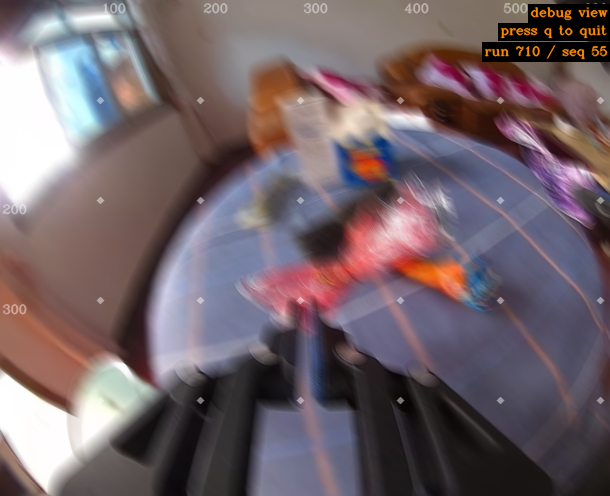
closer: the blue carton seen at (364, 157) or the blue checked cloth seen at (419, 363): blue checked cloth
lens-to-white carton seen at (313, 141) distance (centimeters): 28.3
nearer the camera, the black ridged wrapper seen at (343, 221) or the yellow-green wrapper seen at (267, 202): black ridged wrapper
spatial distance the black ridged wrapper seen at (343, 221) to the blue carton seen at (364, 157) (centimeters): 11.8
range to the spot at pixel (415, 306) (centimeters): 17.2
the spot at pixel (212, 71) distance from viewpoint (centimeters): 171.7
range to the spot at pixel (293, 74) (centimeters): 104.7
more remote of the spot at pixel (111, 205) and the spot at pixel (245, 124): spot at pixel (245, 124)
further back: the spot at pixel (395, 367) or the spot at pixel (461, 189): spot at pixel (461, 189)
